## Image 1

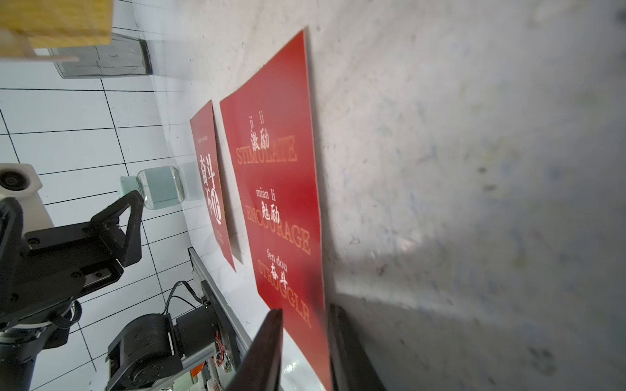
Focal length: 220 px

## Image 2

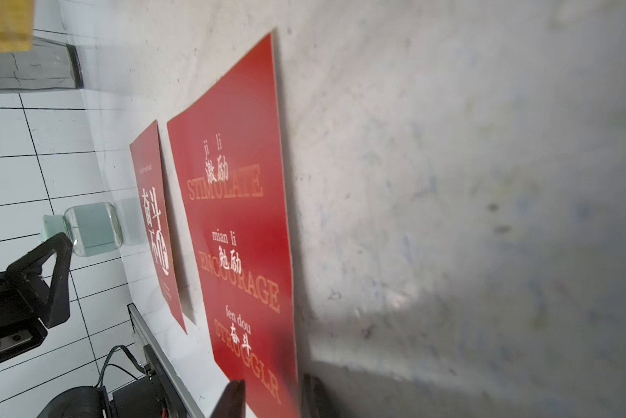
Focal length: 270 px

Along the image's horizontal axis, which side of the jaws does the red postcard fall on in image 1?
Left
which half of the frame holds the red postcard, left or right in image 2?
Left
